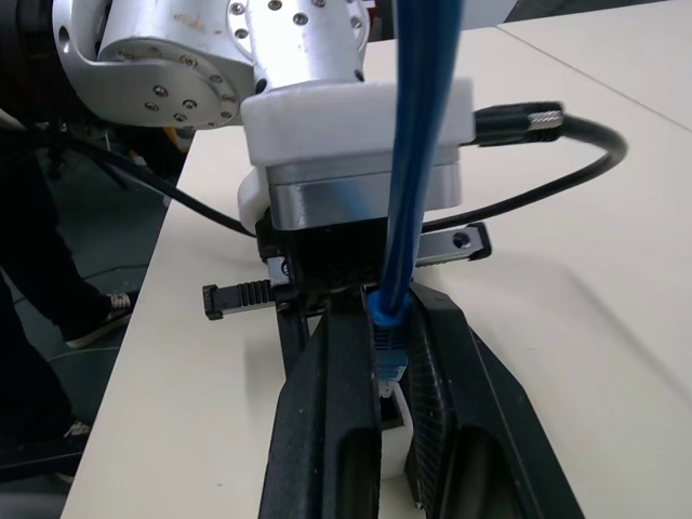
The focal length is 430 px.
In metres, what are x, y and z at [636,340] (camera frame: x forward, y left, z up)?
(0.186, -0.130, -0.036)

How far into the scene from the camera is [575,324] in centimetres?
19.3

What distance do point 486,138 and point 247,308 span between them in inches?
4.05

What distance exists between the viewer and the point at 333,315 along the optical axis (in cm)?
7.8

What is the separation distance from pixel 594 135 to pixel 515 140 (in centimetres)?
3.1

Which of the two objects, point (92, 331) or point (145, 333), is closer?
point (145, 333)

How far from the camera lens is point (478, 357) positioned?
69 millimetres

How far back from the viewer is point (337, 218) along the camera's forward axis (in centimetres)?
9.8

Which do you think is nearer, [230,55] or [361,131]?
[361,131]

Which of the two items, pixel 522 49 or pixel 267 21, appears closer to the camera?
pixel 267 21

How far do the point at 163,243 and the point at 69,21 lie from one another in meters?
0.129

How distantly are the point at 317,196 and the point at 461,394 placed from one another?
0.053 metres

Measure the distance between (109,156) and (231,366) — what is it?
0.114 m

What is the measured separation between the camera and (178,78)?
166 millimetres

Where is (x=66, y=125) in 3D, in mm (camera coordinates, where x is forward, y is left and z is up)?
(190, 124, 60)

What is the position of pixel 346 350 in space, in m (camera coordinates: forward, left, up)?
(0.069, -0.001, -0.015)

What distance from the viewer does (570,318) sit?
0.196m

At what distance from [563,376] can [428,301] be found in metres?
0.124

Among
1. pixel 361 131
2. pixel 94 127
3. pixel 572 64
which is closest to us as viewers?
pixel 361 131

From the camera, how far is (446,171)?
0.101 m

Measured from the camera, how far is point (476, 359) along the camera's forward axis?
0.069m

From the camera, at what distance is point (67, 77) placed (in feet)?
0.551

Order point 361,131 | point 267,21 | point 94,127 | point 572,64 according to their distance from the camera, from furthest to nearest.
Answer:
point 572,64
point 94,127
point 267,21
point 361,131
